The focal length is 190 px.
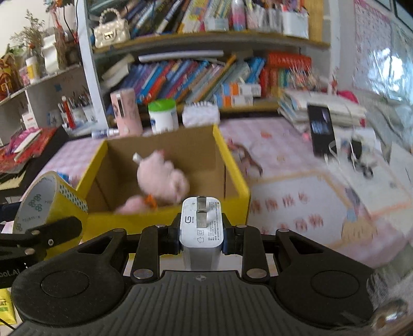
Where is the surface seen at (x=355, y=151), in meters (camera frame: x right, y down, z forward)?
(0.429, -0.055, 0.397)

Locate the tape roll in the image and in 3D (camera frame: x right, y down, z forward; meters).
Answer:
[46, 204], at (-0.176, 0.038, 0.169)

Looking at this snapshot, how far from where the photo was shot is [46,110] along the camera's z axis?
0.739 meters

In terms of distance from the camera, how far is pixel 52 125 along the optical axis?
2.515ft

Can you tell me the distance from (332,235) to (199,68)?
26.97 inches

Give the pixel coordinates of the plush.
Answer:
(160, 176)

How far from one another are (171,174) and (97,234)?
0.177m

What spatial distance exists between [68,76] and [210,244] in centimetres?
114.6

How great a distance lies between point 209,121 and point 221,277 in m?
0.608

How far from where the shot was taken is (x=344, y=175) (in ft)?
1.280

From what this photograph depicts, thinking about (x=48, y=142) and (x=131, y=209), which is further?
(x=48, y=142)

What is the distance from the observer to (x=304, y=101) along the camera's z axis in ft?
1.665

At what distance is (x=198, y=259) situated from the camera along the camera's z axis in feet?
0.332

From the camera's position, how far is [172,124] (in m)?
0.615

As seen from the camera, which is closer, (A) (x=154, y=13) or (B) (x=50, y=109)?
(A) (x=154, y=13)

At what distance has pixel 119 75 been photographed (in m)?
0.617

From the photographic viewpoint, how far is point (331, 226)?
0.295 m

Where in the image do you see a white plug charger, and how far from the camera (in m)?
(201, 227), 0.104 m

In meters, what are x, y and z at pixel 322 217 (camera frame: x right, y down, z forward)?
(0.241, 0.090, 0.314)
